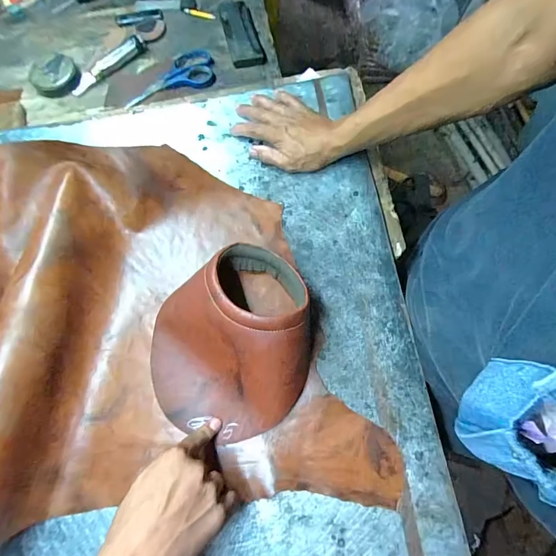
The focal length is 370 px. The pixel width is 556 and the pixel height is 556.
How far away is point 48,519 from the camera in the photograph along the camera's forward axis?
400mm

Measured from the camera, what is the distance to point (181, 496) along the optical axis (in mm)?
316

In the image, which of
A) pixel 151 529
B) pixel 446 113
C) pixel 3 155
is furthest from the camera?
pixel 3 155

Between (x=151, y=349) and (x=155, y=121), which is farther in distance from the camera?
(x=155, y=121)

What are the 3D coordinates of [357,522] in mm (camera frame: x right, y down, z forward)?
(84, 258, 394)

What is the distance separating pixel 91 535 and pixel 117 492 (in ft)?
0.156

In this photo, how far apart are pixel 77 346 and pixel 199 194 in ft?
0.793

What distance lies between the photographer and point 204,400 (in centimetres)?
43.3

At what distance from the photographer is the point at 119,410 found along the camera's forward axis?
438 millimetres

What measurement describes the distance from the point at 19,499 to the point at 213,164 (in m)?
0.453

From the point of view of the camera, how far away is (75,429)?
431mm

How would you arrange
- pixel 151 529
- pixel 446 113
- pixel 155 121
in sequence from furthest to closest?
pixel 155 121
pixel 446 113
pixel 151 529

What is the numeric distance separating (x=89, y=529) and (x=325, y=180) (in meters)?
0.501

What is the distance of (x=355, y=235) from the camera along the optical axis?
19.50 inches

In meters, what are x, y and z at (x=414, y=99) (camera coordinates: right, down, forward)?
(0.138, -0.181, 0.377)

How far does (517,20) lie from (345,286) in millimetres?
298

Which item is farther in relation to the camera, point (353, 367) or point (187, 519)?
point (353, 367)

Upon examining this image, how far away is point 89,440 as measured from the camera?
43.1cm

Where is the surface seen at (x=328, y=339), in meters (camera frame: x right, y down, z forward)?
(0.062, 0.075, 0.458)

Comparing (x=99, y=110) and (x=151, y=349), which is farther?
(x=99, y=110)

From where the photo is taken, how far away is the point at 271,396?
0.412 metres

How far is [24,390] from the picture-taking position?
377 mm

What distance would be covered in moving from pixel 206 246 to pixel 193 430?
0.231 m
